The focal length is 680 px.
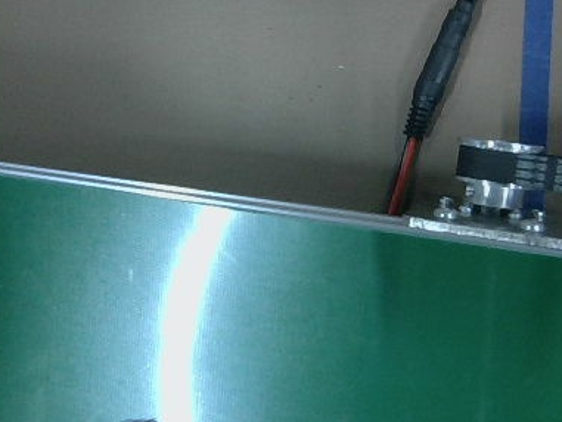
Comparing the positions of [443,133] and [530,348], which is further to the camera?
[443,133]

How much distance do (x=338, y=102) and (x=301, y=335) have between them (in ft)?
0.332

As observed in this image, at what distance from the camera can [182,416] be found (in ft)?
0.747

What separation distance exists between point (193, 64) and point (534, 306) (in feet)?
0.555

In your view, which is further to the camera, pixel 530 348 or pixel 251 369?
pixel 251 369

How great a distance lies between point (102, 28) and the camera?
29.6 cm

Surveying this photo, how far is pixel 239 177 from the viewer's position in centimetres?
28.5

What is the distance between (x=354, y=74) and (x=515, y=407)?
0.137 meters

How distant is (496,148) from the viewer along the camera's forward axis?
210 mm

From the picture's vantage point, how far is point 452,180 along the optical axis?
0.853 ft

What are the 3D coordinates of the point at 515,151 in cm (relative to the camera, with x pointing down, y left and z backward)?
(-1.9, -7.3, -20.8)

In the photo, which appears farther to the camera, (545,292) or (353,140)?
(353,140)

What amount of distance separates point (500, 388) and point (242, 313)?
0.080 m

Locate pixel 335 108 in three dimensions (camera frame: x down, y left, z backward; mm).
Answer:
(-41, -22, -270)

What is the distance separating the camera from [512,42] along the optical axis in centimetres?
24.8

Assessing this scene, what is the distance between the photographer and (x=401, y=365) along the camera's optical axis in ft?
0.669

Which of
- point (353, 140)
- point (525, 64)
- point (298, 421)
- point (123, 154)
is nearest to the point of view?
point (298, 421)

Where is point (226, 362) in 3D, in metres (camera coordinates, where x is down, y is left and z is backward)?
(0.048, 0.017, -0.221)

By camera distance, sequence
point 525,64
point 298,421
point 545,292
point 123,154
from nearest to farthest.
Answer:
point 545,292
point 298,421
point 525,64
point 123,154

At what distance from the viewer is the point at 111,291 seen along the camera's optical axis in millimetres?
230

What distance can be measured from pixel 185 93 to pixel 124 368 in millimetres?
116

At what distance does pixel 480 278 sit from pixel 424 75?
0.298 feet

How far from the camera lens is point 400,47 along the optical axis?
0.854ft
